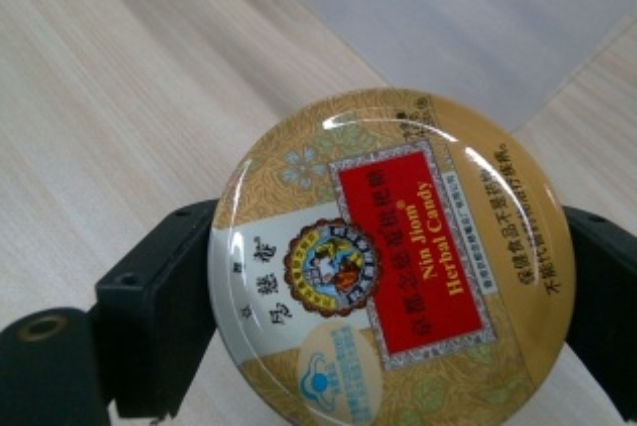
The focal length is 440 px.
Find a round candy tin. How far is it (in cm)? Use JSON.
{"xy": [390, 263], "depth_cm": 7.2}
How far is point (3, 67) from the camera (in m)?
0.185
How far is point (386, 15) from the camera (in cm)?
20.1
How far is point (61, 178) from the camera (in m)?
0.169
